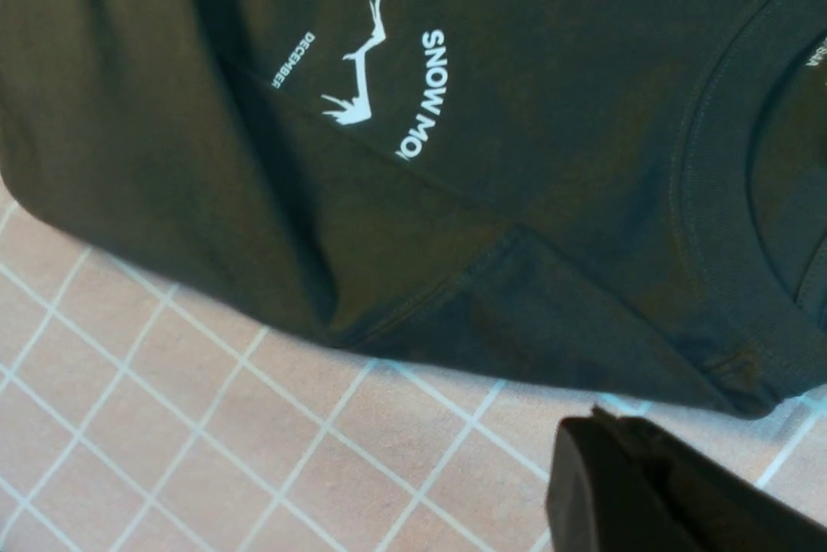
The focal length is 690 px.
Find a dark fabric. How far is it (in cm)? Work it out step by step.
Pixel: (437, 177)
Endpoints: (25, 208), (752, 208)
Span in pixels = 752 - 25 = 727 px
Actual span: about 31.8 cm
Distance = focal length * actual span / span in pixels = 690 * 31.8 / 727 = 30.2 cm
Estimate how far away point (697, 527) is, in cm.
8.4
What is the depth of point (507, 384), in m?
0.282
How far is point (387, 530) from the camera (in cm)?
29.3
